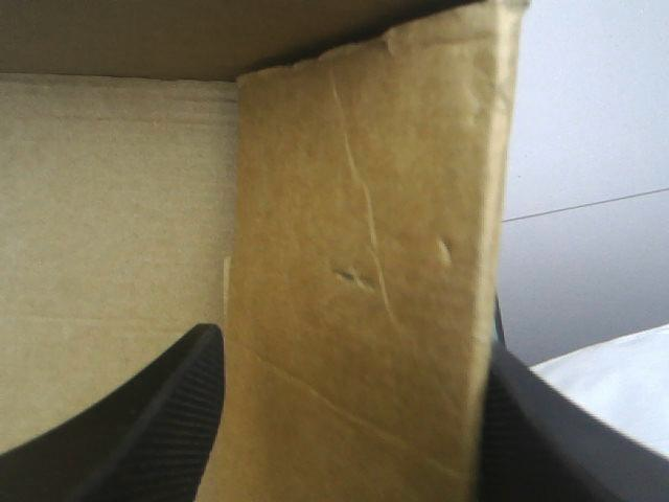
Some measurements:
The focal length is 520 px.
Please report the distance between the lens and the box wall seen at (355, 294). (in cm) 11.8 cm
Is pixel (366, 61) more distant from the camera than 26 cm? Nope
Which one is closer to the lens, pixel (453, 257) or pixel (575, 60), in this image? Pixel (453, 257)
By how much does the camera's distance to pixel (352, 347) exceed its distance to pixel (451, 172), in cm? 2.3 cm
